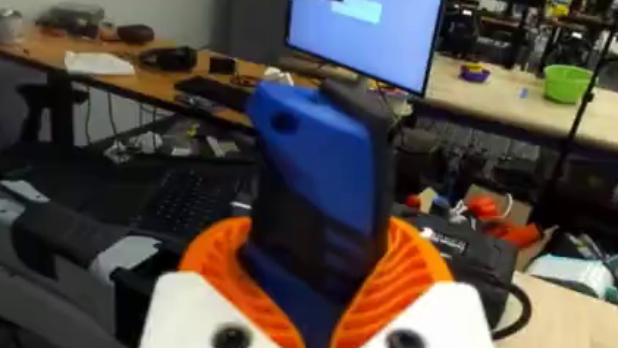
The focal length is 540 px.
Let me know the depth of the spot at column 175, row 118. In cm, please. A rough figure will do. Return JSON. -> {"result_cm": 332}
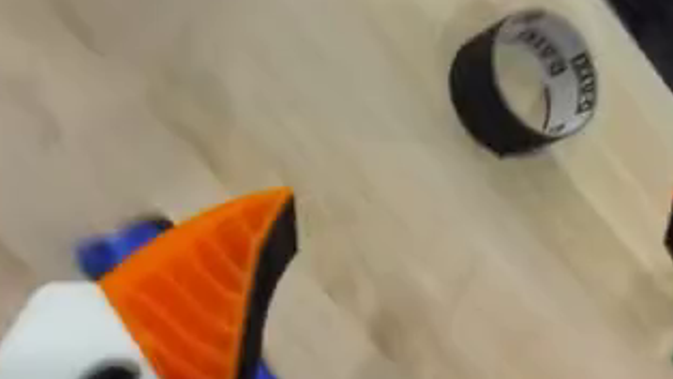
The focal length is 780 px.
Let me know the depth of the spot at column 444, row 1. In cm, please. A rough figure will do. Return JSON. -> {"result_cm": 51}
